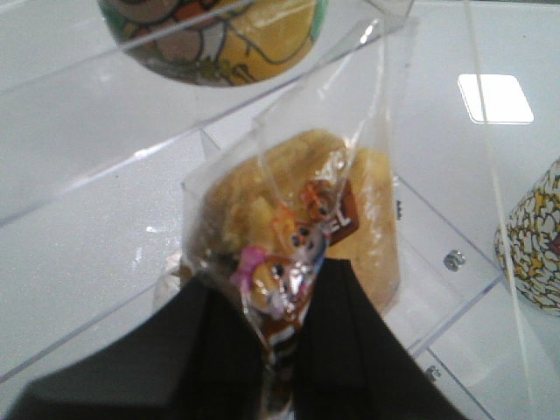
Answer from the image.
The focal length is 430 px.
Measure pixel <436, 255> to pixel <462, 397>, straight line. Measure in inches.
It comes to 3.8 inches.
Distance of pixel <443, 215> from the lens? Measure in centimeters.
Close to 33.8 centimeters.
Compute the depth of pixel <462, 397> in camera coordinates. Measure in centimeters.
It's roughly 26.5 centimeters from the lens.
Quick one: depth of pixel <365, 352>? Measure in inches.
It's 3.1 inches away.
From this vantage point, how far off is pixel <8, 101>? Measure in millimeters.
It's 365 millimeters away.
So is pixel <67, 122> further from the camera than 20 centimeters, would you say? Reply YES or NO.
YES.
